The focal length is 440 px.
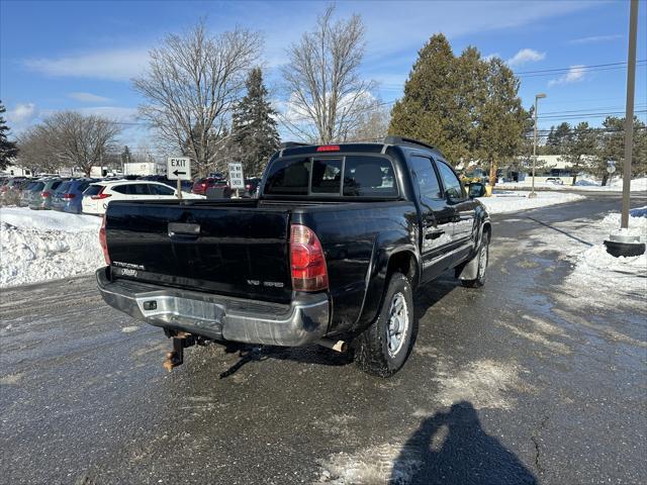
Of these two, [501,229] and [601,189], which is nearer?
[501,229]

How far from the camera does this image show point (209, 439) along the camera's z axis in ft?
9.86

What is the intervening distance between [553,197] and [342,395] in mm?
35510

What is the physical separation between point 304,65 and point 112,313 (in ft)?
70.4

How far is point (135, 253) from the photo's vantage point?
3.54 m

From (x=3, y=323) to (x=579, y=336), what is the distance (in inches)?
275

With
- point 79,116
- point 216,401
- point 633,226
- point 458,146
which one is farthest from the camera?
point 79,116

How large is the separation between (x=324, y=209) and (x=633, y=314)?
204 inches

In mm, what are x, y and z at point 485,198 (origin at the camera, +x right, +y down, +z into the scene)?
(11164, -3026, 30344)

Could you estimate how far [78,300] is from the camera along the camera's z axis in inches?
263

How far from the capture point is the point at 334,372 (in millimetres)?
4004

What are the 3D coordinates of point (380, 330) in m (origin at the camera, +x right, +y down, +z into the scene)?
(0.47, 0.73, 3.64)

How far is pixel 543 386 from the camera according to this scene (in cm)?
379

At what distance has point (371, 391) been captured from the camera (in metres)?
3.67

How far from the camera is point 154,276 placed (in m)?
3.47

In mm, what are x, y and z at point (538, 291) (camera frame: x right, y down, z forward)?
(3457, 789, 7098)

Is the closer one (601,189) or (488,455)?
(488,455)

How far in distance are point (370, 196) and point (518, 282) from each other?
4.51 m

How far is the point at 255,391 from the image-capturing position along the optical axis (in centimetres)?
364

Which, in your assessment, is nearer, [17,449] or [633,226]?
[17,449]

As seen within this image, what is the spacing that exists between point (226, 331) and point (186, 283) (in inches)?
22.2

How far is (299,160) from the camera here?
196 inches

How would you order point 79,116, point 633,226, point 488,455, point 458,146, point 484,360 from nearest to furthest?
point 488,455 < point 484,360 < point 633,226 < point 458,146 < point 79,116
